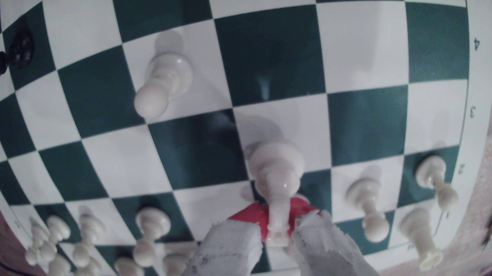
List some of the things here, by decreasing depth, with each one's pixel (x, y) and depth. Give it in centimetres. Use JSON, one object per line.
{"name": "white chess pawn", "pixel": [40, 236], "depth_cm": 15.9}
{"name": "white chess pawn", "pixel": [59, 230], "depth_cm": 15.3}
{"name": "white chess pawn", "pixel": [415, 225], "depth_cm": 15.3}
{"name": "white chess pawn", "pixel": [92, 230], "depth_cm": 15.1}
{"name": "white chess pawn", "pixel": [153, 223], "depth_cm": 14.6}
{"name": "white chess pawn", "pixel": [363, 194], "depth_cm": 14.0}
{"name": "white chess pawn", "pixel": [430, 173], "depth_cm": 13.5}
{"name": "green white chessboard", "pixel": [386, 104], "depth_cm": 12.3}
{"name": "white chess pawn", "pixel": [277, 167], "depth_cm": 11.7}
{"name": "white chess pawn", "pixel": [169, 76], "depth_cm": 10.4}

